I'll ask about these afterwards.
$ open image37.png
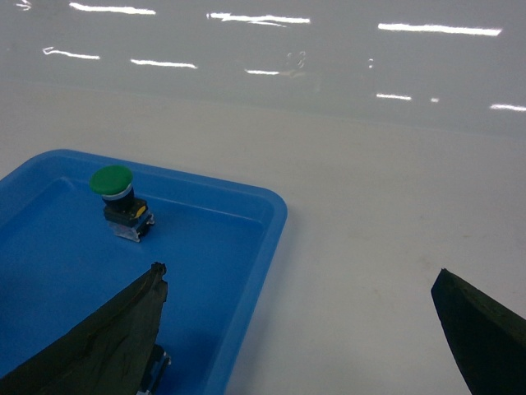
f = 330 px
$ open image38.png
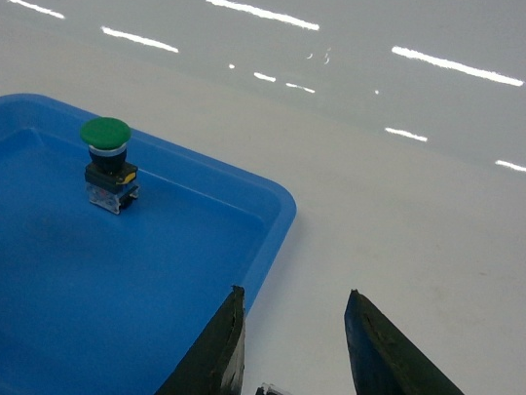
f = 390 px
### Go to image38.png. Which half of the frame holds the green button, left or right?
left

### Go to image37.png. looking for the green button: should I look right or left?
left

